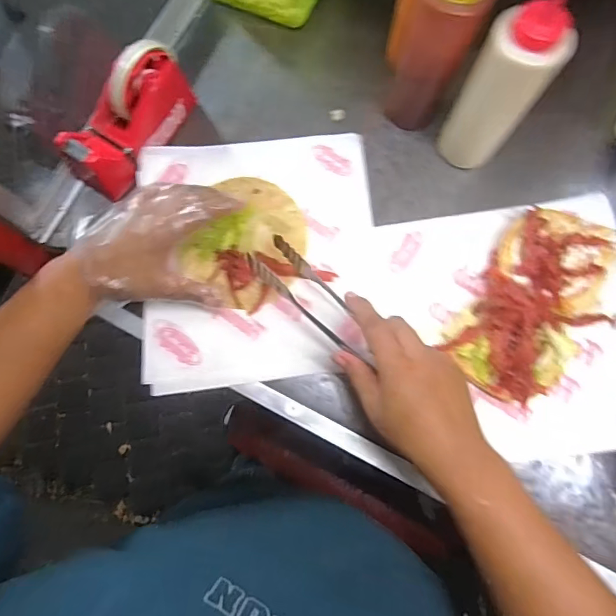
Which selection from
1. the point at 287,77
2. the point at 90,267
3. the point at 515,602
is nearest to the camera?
the point at 515,602

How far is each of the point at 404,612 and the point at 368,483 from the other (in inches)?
23.72

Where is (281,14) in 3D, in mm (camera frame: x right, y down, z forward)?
(-36, -370, 558)

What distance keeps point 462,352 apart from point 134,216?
34.2 centimetres

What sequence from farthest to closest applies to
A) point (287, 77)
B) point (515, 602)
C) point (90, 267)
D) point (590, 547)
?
1. point (287, 77)
2. point (590, 547)
3. point (90, 267)
4. point (515, 602)

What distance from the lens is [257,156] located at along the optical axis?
0.531 m

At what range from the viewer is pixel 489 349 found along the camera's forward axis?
468mm

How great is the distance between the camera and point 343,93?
55.1cm

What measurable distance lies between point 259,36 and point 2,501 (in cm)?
54.6

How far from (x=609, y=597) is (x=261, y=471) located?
722mm

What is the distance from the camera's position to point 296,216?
51.3 cm

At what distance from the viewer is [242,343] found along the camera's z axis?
1.630 feet

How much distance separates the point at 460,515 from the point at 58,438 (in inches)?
59.71

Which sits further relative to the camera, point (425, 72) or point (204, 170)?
point (204, 170)

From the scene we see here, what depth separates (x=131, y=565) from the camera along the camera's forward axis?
0.268 metres

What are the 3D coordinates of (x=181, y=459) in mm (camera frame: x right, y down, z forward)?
(-408, 465, 1501)

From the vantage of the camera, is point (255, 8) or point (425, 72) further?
point (255, 8)

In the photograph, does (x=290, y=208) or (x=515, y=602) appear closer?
(x=515, y=602)

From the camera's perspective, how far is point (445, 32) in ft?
1.328

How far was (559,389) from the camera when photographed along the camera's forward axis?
0.496 meters

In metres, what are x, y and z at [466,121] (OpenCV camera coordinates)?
(0.155, -0.189, 0.464)

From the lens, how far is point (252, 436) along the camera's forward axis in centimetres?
100.5

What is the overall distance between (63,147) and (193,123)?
0.523 feet
